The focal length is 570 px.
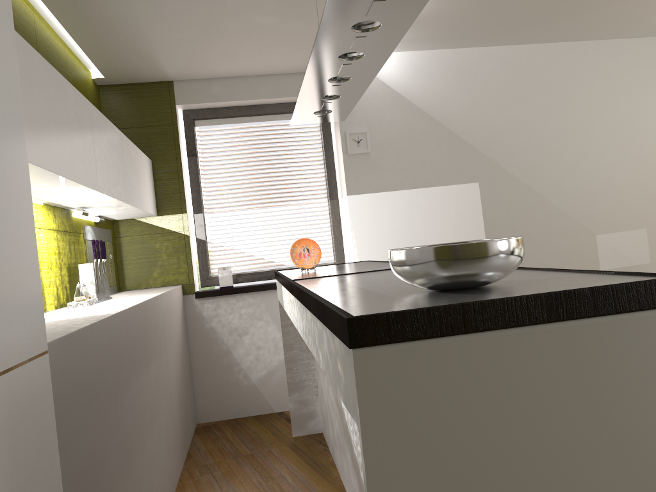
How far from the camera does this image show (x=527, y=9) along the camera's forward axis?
394cm

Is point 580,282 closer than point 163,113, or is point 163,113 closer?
point 580,282

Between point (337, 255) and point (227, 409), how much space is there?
4.93 feet

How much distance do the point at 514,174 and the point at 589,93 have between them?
3.16 ft

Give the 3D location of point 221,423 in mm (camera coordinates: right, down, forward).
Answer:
(-813, 1358, 4354)

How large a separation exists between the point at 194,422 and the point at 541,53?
4.05 m

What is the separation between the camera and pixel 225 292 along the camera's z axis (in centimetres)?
440

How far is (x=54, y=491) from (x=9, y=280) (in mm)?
551

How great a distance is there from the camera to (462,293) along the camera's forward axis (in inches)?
47.4

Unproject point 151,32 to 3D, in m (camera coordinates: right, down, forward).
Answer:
(-1.07, -1.30, 3.46)

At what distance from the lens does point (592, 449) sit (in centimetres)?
102

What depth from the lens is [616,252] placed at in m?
4.78

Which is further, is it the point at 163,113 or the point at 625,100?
the point at 625,100

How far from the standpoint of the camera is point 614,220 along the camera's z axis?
188 inches

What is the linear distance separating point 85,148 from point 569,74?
12.9 ft

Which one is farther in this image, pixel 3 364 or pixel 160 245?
pixel 160 245

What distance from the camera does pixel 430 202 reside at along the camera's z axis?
4.57 metres

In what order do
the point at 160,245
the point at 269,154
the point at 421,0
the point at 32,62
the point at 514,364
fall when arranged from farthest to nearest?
the point at 269,154 → the point at 160,245 → the point at 32,62 → the point at 421,0 → the point at 514,364

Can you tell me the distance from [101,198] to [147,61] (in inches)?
56.7

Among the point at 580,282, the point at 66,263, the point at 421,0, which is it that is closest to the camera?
the point at 580,282

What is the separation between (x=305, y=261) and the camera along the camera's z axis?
3.23 meters

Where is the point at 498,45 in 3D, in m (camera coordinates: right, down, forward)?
(1.40, -1.64, 4.66)

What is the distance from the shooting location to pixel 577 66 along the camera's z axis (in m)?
4.76
